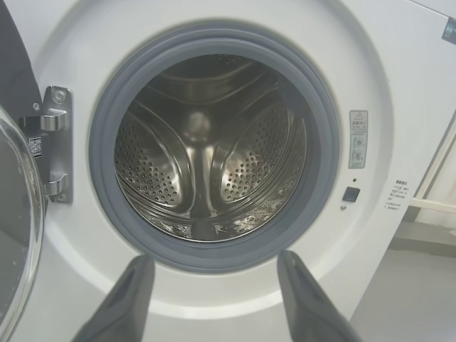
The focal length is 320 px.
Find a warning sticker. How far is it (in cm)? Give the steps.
Position in the image: (358, 116)
Edge pixels: (358, 110), (358, 168)
Size in the image = 168 − 110 = 58 px
Real size ≈ 7.9 cm
Distance = focal length × real size / size in the image = 320 × 7.9 / 58 = 43.6 cm
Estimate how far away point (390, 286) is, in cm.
109.3
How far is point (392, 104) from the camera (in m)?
0.384
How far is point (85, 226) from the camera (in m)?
0.409
